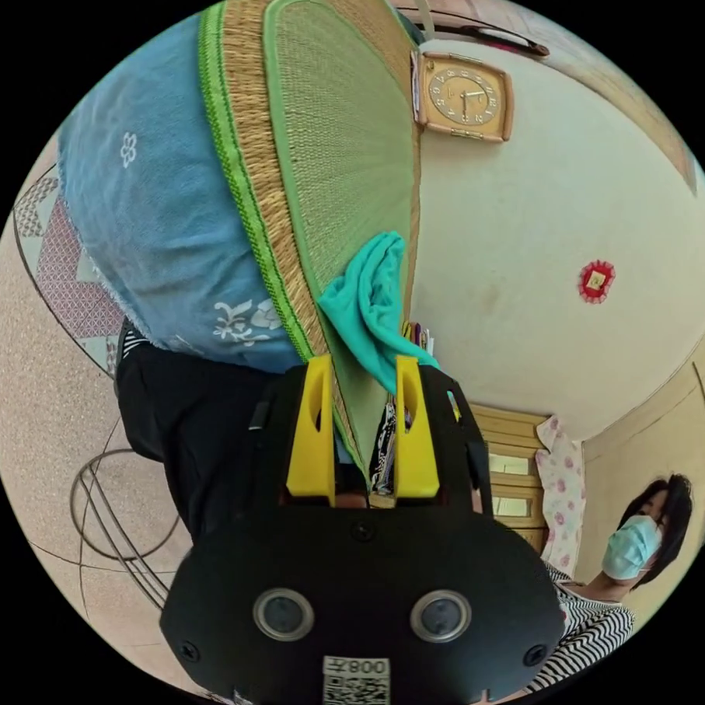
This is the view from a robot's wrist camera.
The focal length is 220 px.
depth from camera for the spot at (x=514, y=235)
82.5 centimeters
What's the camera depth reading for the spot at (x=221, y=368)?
23.9 centimeters
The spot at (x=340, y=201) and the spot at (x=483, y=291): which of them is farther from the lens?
the spot at (x=483, y=291)
